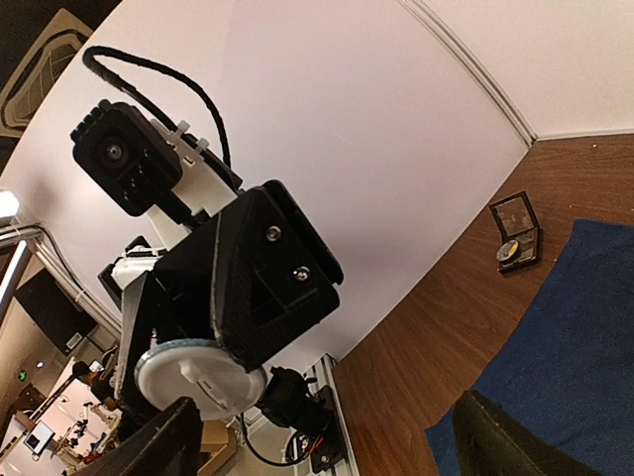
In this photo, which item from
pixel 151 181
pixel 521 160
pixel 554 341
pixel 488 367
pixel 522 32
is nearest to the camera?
pixel 151 181

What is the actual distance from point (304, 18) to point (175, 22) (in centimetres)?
28.3

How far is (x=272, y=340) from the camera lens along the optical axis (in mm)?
107

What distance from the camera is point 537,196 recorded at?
0.528 metres

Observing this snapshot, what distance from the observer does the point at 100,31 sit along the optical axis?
560mm

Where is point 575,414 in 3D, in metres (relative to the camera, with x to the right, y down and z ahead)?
(0.247, 0.174, 0.230)

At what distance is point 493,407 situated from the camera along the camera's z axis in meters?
0.074

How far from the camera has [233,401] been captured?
95 mm

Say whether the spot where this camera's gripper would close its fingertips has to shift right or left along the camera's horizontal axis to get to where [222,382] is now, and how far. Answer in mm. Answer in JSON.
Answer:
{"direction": "left", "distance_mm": 31}

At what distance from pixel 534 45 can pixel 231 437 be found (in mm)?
1091

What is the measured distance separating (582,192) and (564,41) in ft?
0.886

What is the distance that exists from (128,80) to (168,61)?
10.1 cm

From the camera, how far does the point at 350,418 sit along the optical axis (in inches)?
20.03

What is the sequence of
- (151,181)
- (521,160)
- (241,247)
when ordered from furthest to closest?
1. (521,160)
2. (151,181)
3. (241,247)

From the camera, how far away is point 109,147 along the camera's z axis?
12.9cm

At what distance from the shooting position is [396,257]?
0.713 metres

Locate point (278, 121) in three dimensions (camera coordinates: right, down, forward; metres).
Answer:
(-0.086, -0.227, 0.644)

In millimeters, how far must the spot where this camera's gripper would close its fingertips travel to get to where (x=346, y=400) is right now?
528

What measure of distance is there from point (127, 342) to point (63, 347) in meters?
0.899

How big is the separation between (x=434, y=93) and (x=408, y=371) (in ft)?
1.883

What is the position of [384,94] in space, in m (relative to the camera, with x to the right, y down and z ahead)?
(0.134, -0.297, 0.663)

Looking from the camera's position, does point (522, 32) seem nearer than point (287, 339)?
No

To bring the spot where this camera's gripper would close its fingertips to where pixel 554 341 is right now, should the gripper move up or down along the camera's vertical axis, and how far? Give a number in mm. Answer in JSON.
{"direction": "down", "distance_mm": 70}

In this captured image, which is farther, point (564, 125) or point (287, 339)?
point (564, 125)

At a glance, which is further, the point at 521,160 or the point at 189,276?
the point at 521,160

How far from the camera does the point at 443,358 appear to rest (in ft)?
1.490

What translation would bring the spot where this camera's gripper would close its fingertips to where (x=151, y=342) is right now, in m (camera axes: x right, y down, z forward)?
(-0.068, -0.013, 0.023)
